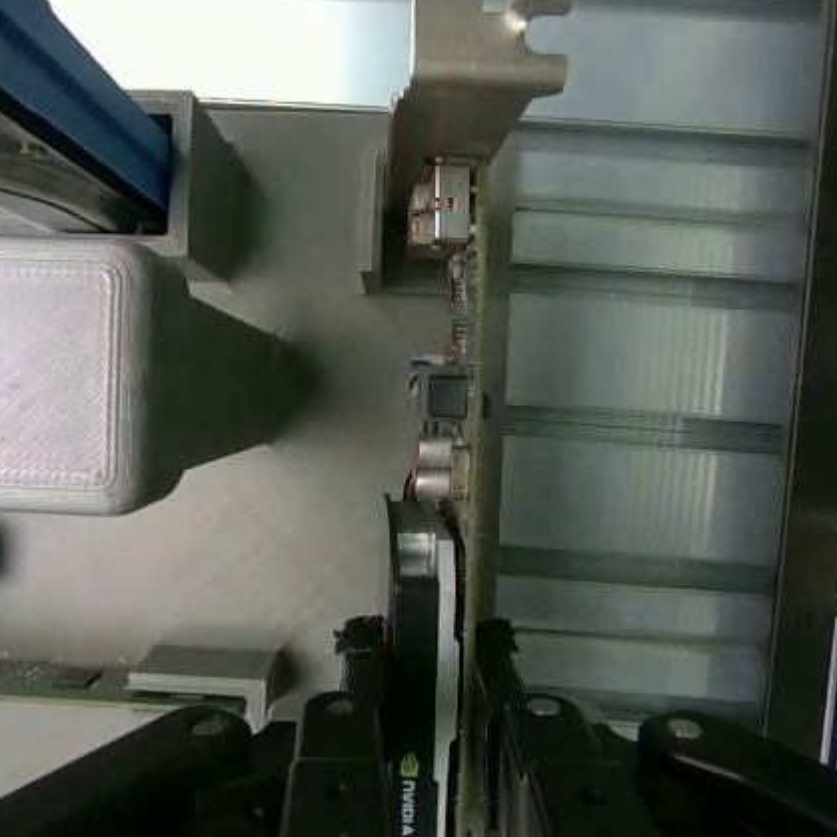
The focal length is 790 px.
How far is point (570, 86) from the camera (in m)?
0.21
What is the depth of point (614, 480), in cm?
21.8
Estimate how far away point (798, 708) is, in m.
0.20
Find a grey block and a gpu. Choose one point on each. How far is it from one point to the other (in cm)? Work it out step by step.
Grey block: at (10, 376), depth ~ 7.8 cm
Gpu: at (438, 508), depth ~ 14.8 cm
Gap across the image ~ 5.3 cm
Depth gap = 14.8 - 7.8 = 7.0 cm
Distance = sqrt(gap across the image**2 + depth gap**2) = sqrt(5.3**2 + 7.0**2) = 8.8 cm
